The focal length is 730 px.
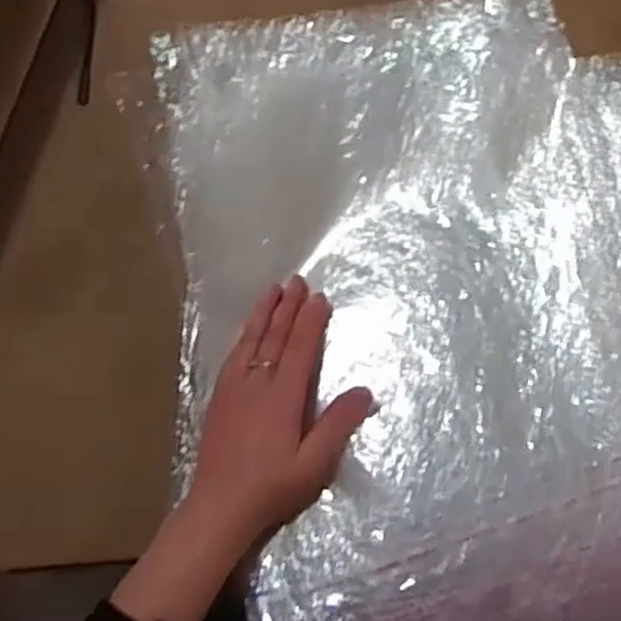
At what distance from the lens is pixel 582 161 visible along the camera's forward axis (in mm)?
535

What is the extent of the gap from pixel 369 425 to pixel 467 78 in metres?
0.278

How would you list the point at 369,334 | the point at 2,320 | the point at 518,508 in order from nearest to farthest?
the point at 518,508 → the point at 369,334 → the point at 2,320

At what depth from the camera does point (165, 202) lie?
1.804ft

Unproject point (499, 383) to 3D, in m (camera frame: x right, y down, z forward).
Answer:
(0.132, 0.051, 0.501)

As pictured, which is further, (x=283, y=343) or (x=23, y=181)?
(x=23, y=181)

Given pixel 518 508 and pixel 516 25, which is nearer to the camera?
pixel 518 508

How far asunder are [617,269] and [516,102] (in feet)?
0.505

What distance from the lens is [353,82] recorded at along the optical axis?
1.857 feet

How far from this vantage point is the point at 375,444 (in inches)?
19.64

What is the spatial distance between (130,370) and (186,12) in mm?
336

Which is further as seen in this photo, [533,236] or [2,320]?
[2,320]

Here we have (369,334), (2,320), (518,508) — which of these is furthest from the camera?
(2,320)

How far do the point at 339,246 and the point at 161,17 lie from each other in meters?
0.296

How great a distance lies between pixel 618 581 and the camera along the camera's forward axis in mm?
460

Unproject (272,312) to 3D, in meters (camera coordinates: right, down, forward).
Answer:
(-0.024, 0.001, 0.531)

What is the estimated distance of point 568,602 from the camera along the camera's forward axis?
462 millimetres

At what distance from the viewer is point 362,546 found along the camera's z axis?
0.479m

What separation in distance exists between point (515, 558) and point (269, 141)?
343 mm

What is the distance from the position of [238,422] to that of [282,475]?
4.6 centimetres

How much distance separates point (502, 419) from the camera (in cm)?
49.3

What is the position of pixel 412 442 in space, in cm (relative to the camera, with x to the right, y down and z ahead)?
(7.0, 8.9, 49.5)

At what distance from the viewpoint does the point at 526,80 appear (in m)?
0.550
